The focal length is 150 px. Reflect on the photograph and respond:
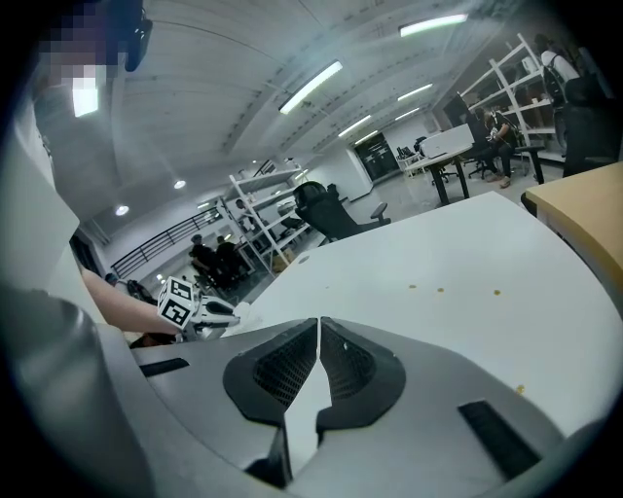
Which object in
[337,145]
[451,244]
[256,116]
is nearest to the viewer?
[451,244]

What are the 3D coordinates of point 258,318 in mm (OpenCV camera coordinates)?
(-173, 208, 392)

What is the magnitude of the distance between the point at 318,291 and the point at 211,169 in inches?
147.95

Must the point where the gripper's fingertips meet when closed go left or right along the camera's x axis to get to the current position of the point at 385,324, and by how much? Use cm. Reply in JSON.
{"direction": "right", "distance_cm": 10.5}

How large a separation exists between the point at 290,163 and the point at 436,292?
439.7 centimetres

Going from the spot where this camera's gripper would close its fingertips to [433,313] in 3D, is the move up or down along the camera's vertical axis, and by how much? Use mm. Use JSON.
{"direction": "down", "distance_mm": 33}

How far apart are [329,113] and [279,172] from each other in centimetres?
197.1

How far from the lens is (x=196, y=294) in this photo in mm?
278

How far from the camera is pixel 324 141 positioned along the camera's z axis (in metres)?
4.164

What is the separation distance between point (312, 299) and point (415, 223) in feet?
1.162

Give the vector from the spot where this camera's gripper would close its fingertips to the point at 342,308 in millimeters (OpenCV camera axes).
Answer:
(54, 62, 157)

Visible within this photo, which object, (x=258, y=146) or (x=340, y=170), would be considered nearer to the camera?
(x=258, y=146)

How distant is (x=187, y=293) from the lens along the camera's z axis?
254mm

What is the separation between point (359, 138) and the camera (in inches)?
168.63

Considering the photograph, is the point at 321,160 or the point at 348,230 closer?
the point at 348,230

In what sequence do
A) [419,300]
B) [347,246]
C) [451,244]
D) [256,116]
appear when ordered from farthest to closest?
[256,116] → [347,246] → [451,244] → [419,300]

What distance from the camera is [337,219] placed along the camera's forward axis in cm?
107.2

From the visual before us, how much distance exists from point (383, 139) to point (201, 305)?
19.566ft

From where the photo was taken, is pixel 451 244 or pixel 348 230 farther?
pixel 348 230

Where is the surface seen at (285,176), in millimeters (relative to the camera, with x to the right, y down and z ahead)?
(-685, -1556, 2971)

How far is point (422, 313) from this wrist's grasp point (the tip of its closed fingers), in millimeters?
164

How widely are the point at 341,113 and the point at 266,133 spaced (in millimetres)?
2076

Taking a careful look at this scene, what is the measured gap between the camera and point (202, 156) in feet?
6.866

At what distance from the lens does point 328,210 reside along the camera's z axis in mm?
1049

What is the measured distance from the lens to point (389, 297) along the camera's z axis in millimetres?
224

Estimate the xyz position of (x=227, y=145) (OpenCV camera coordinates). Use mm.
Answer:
(-1745, -1996, 2249)

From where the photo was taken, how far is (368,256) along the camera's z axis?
0.376 metres
